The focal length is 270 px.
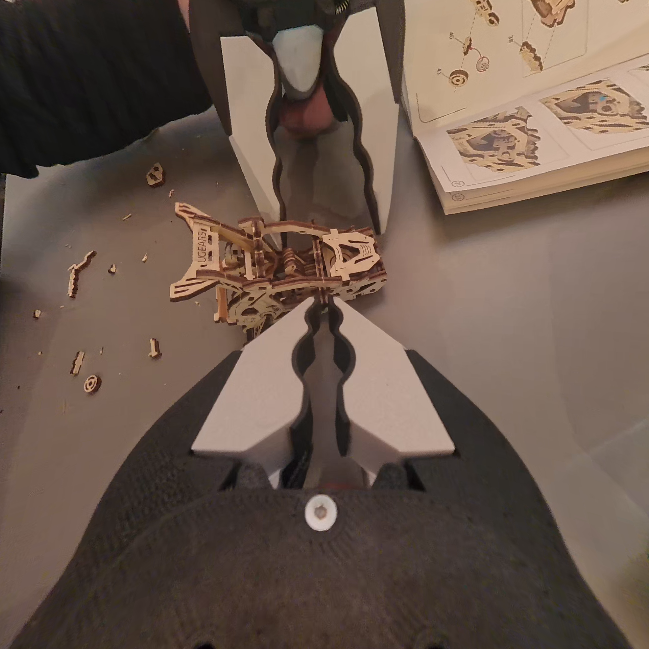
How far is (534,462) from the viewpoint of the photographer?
119mm

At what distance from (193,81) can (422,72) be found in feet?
0.62

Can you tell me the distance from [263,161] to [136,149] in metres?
0.28

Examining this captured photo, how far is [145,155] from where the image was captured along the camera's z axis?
309 millimetres

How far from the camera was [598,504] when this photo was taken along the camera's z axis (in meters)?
0.11

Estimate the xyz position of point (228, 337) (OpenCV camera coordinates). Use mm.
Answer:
(-67, 9, 192)

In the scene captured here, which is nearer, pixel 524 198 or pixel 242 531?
pixel 242 531

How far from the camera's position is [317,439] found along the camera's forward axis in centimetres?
15.1

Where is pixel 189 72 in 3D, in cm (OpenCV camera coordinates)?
(-11.4, -21.1, 22.9)

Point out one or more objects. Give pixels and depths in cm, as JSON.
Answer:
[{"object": "wooden model chassis", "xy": [281, 270], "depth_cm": 15.6}, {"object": "table", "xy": [491, 316], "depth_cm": 14.5}]

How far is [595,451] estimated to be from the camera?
114mm

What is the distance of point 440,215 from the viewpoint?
0.571ft

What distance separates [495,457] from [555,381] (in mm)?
94

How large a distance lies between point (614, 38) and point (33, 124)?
44.8 centimetres

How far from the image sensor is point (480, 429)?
69mm

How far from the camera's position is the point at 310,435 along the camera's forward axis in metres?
0.15

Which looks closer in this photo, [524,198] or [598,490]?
[598,490]
